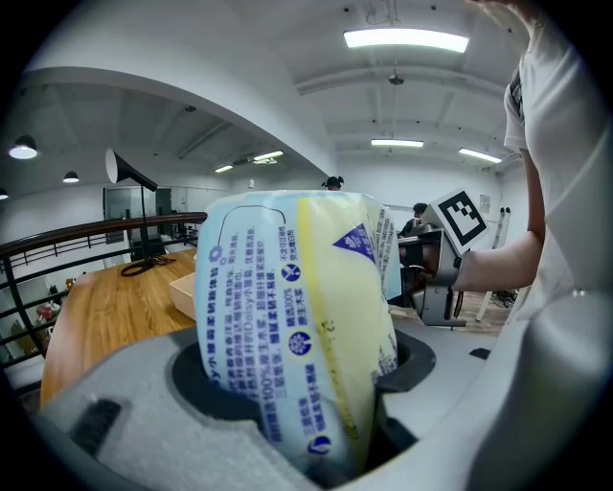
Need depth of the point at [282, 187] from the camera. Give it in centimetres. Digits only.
564
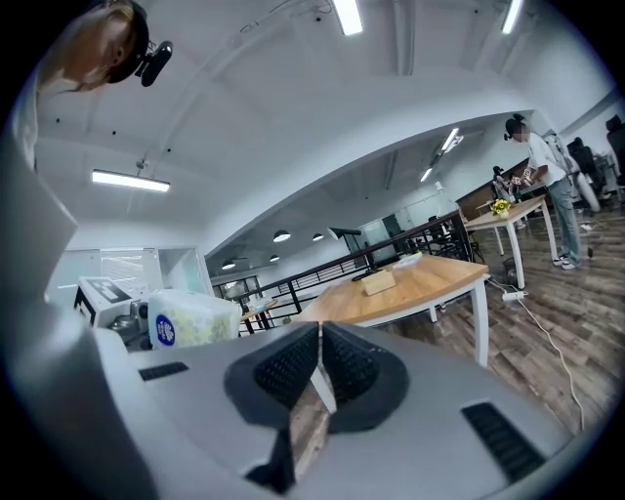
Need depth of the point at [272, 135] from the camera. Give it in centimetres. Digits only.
224
